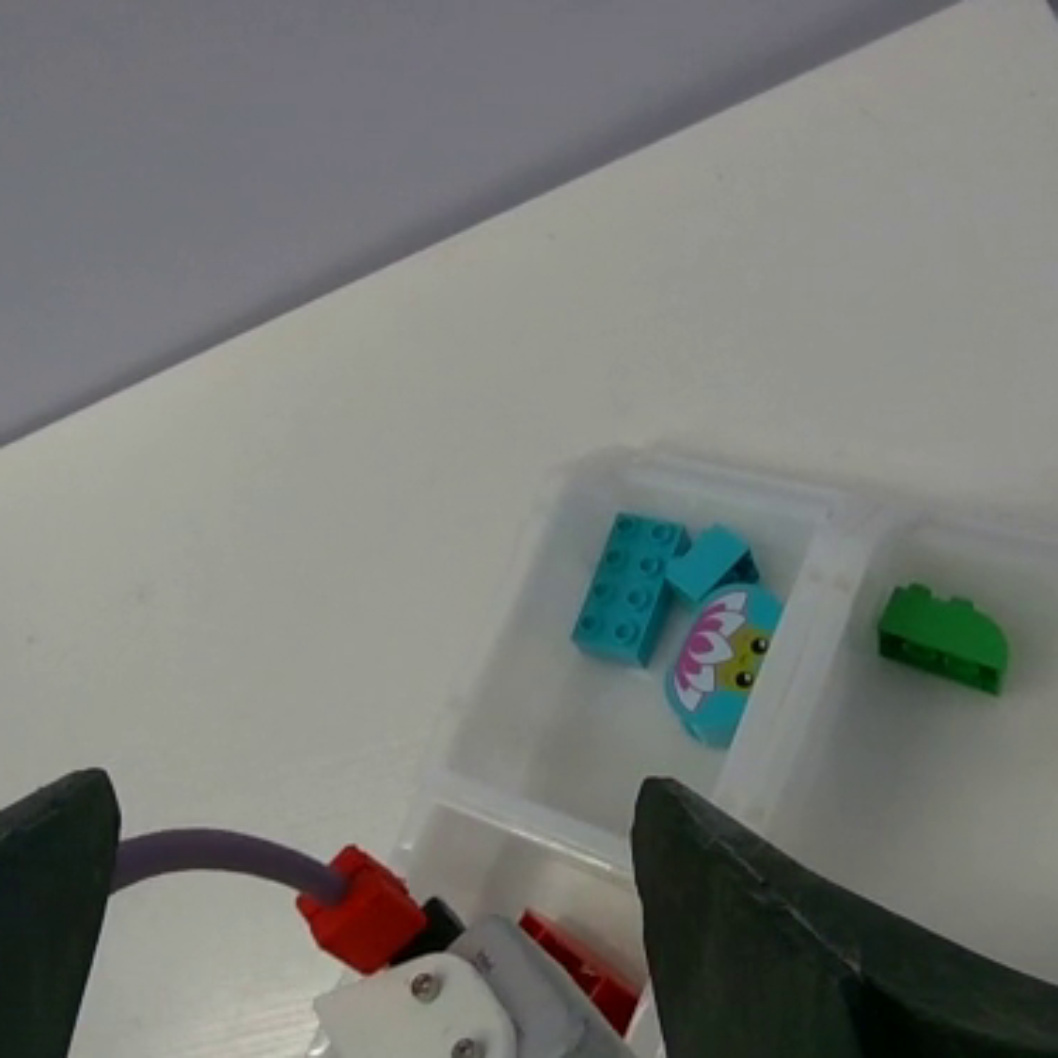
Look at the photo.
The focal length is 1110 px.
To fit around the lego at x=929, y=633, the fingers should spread 29 mm.
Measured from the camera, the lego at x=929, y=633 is 413 mm away.
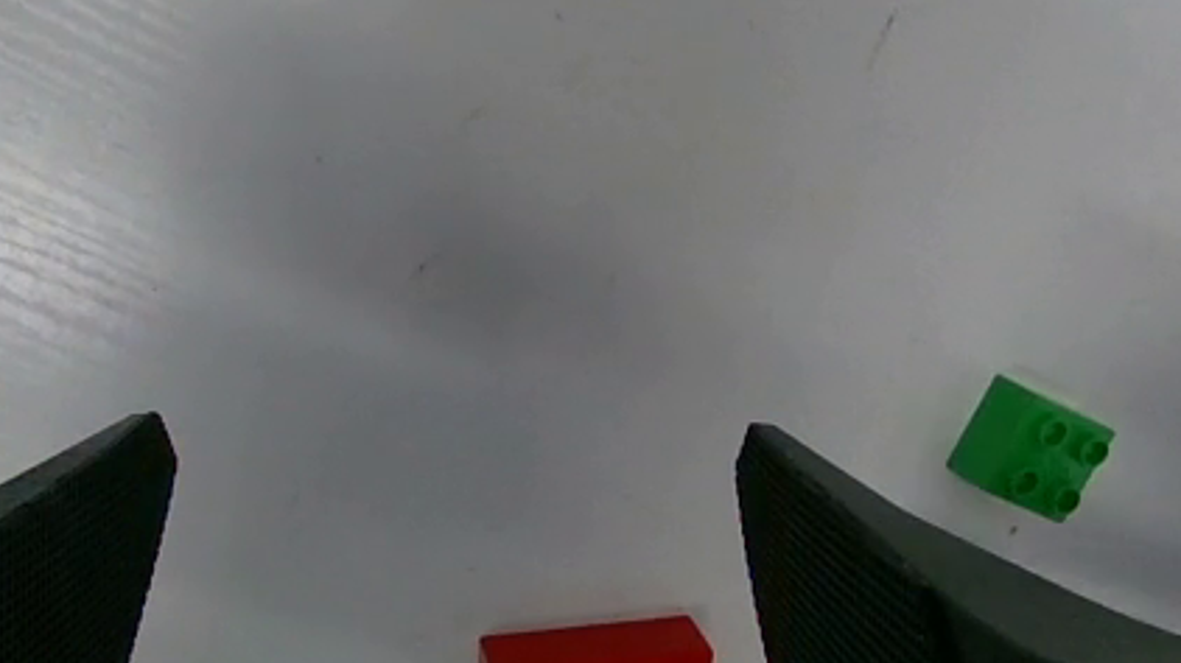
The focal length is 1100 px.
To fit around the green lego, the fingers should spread 34 mm.
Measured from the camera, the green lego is 311 mm away.
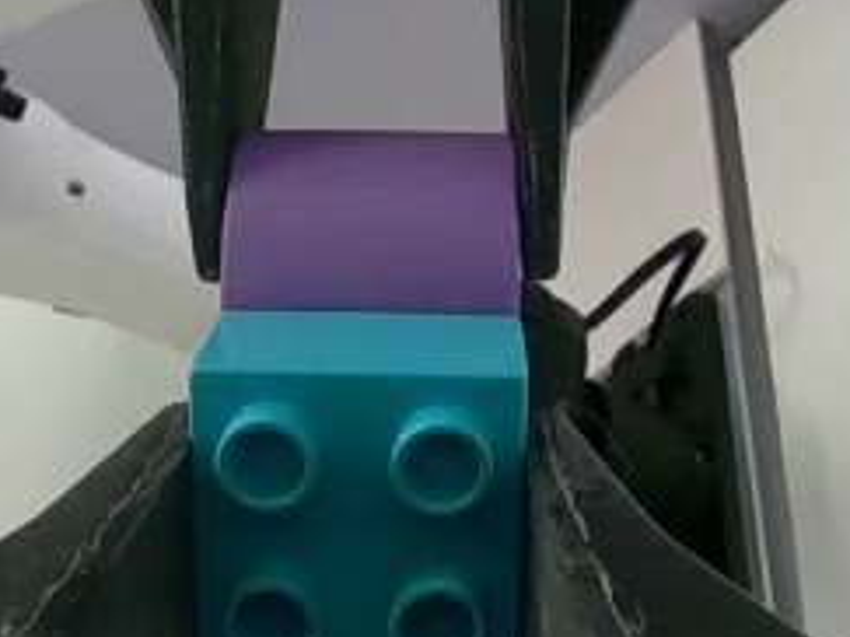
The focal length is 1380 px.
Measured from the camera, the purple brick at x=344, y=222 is 147 mm away.
